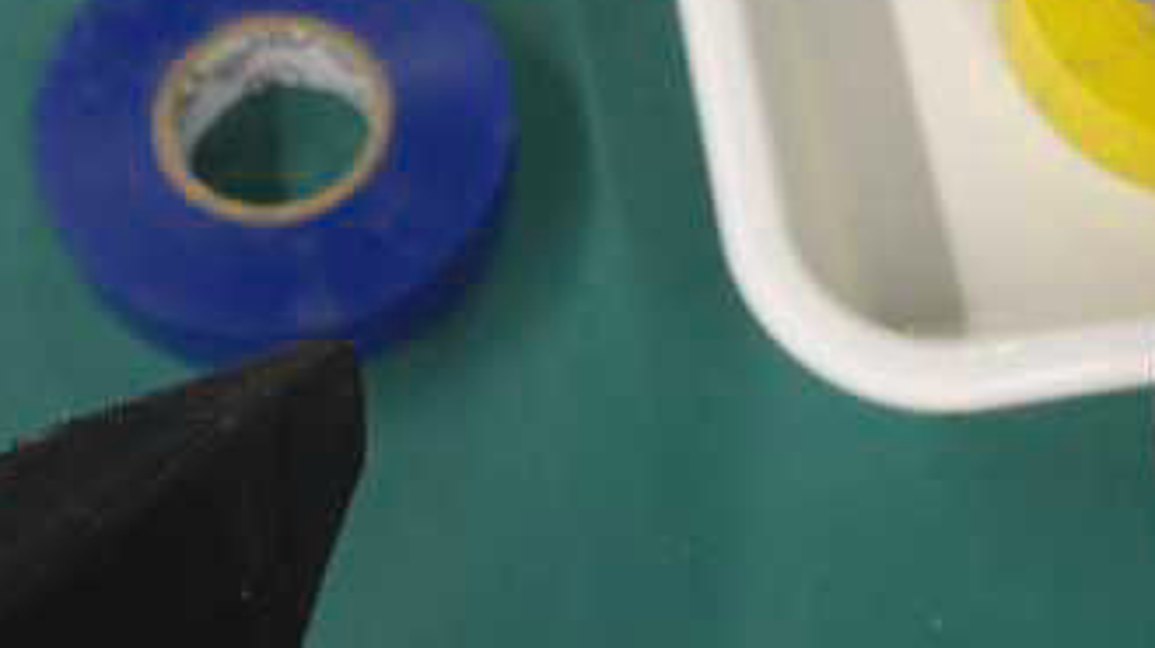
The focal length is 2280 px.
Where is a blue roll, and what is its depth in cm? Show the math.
Pixel: (229, 12)
Opposite edges: (36, 159), (513, 115)
Size in the image = sqrt((513 - 36)**2 + (159 - 115)**2) = 479 px
True size ~ 7.4 cm
Depth = focal length * true size / size in the image = 2280 * 7.4 / 479 = 35.2 cm
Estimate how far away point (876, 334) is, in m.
0.325
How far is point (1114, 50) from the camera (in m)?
0.369
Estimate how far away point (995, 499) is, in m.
0.359
